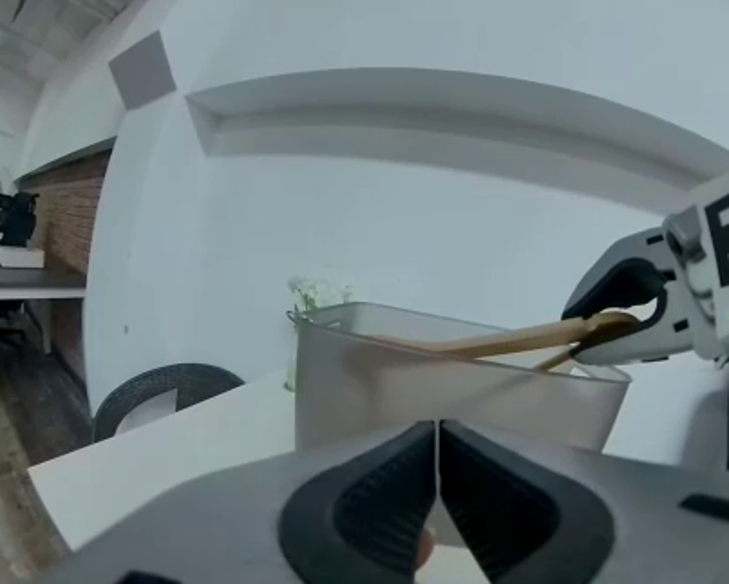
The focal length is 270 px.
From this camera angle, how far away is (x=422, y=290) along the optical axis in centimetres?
61.1

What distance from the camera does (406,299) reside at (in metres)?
0.626

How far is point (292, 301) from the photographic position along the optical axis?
740 mm

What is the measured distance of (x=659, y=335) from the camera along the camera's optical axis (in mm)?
116

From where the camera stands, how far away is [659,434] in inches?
15.69

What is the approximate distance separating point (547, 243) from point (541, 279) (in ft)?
0.273

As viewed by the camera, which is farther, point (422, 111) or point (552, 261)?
point (422, 111)

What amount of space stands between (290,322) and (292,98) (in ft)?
2.021

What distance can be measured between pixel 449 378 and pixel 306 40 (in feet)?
2.642

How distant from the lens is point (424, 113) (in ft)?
1.935

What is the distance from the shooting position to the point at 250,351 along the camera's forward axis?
802 mm

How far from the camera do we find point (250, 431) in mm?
436

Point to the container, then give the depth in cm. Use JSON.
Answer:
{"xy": [447, 391], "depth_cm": 21.5}

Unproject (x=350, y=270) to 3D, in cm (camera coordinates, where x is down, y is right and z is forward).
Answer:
(-5.3, -3.6, 67.4)

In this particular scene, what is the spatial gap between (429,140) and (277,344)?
2.183ft

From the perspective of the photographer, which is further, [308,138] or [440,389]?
[308,138]

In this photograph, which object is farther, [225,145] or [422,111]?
[225,145]

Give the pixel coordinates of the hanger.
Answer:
[483, 342]

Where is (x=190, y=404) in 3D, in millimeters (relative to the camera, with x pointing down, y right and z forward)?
(329, -528, 758)
